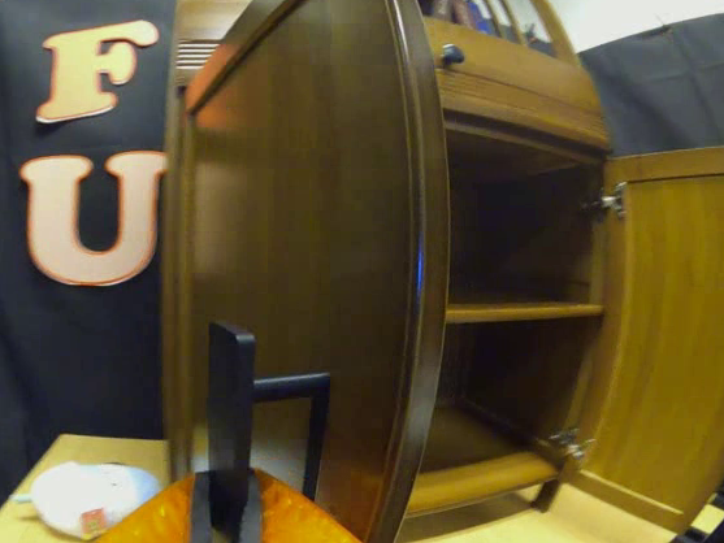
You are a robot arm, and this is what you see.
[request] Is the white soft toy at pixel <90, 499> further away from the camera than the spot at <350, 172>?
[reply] yes
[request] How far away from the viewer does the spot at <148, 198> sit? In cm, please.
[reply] roughly 74.7 centimeters
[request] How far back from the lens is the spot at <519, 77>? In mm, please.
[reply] roughly 456 millimeters
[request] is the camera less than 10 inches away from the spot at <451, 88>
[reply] no
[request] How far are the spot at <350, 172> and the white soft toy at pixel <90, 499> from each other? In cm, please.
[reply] roughly 54.4 centimeters
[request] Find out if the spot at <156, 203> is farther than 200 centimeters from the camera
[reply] no
